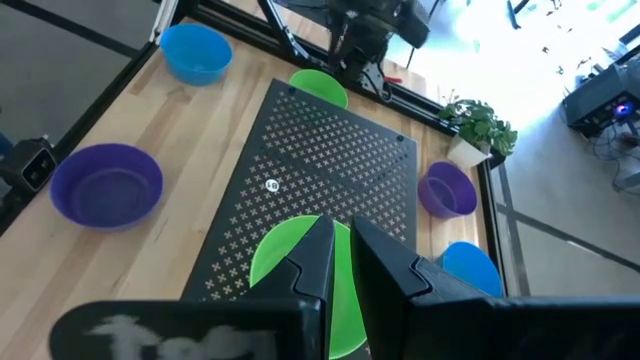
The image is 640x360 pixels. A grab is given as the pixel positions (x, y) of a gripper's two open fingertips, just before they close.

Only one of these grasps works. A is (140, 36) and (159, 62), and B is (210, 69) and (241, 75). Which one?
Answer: B

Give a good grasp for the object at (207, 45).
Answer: [[154, 37], [187, 55]]

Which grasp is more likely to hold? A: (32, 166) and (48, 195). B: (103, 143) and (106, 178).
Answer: B

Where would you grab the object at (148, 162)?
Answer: [[115, 179], [151, 149]]

